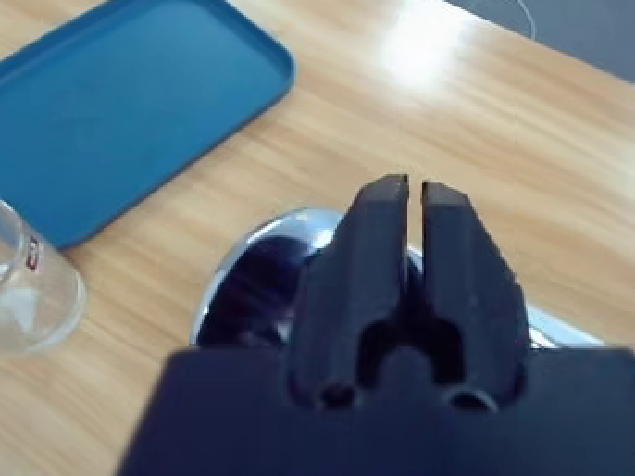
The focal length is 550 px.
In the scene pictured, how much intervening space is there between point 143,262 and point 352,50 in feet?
0.766

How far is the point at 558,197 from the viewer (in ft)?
1.267

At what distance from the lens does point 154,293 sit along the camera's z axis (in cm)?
37.7

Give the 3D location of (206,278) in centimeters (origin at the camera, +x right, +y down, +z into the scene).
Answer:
(-7.1, 2.7, 37.9)

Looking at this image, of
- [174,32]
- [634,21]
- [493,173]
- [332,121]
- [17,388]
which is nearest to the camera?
[17,388]

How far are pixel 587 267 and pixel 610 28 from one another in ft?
4.553

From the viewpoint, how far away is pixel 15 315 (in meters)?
0.319

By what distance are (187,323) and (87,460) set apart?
90 millimetres

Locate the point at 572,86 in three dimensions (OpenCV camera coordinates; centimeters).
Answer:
(21.2, -12.7, 43.0)

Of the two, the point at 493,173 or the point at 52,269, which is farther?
the point at 493,173

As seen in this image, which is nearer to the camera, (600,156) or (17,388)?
(17,388)

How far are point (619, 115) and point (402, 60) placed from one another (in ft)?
0.606

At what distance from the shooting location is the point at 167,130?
430 millimetres

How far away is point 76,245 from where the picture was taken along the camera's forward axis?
1.298 feet

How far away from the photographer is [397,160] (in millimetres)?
409

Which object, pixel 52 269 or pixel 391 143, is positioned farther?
pixel 391 143

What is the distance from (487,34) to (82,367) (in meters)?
0.396

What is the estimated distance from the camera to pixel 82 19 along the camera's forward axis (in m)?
0.471

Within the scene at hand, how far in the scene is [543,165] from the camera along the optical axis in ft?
1.307

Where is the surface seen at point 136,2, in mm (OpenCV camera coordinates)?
(-150, -198, 488)

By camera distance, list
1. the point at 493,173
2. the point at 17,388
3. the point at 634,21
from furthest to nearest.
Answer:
the point at 634,21 → the point at 493,173 → the point at 17,388

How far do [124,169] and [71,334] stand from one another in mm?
119

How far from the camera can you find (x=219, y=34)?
0.469 m
